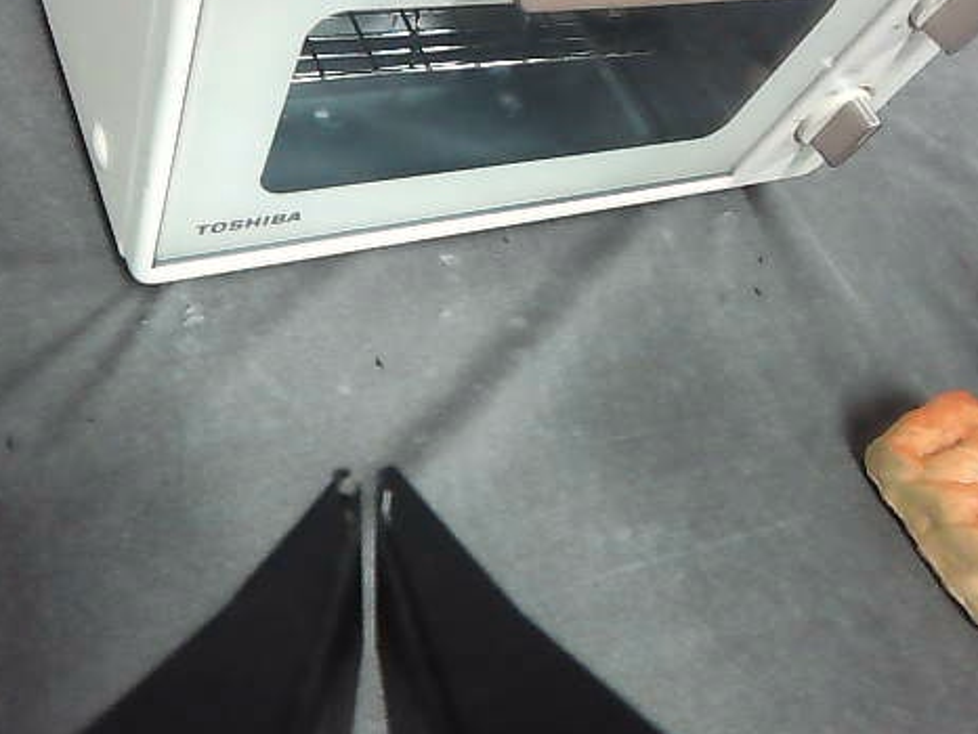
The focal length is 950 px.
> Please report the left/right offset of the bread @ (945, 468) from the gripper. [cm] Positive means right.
24.5
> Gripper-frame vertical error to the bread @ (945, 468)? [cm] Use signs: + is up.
-15.1
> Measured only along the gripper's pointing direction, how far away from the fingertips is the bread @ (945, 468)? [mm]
239
